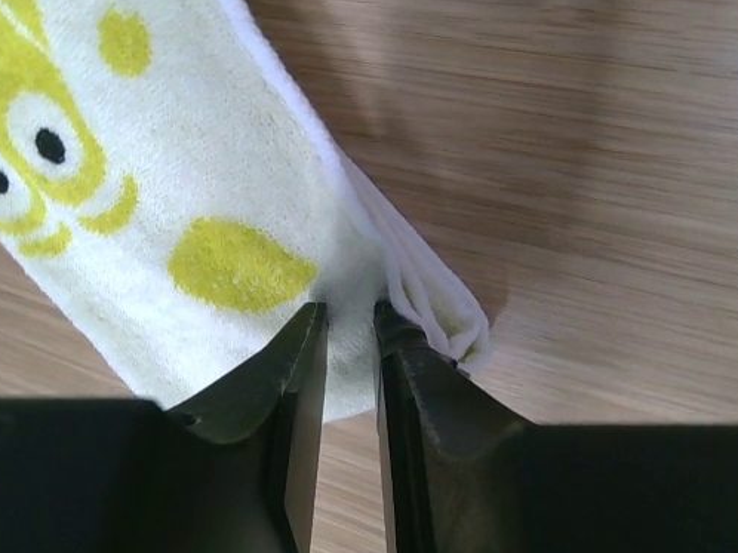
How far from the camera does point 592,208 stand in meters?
0.12

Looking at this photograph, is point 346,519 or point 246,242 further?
point 346,519

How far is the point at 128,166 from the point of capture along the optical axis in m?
0.15

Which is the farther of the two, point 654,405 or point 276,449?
point 654,405

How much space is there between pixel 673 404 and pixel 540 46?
0.287 ft

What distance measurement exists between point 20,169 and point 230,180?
7.2 cm

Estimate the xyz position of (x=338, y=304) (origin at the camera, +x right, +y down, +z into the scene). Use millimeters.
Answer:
(-8, 7, 145)

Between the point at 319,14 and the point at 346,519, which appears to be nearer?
the point at 319,14

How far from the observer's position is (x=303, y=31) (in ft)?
0.38

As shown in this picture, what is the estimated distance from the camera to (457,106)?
0.11 meters

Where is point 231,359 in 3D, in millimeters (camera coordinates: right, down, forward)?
(-41, 25, 173)

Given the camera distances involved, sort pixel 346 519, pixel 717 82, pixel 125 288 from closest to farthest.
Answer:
pixel 717 82, pixel 125 288, pixel 346 519

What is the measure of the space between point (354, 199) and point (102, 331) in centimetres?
11.1

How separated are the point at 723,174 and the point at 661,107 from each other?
0.055 feet

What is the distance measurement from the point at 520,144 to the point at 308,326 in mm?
56

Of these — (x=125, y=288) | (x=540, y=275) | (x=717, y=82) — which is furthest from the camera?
(x=125, y=288)

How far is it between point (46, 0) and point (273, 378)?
0.10 m

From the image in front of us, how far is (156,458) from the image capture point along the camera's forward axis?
3.8 centimetres

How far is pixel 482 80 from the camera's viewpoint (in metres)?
0.11

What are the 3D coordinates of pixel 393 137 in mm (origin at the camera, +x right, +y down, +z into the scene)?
(5, -30, 123)

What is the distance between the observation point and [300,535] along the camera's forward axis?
9.6cm

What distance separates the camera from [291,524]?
0.08m

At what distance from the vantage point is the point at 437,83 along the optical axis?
11.3 centimetres
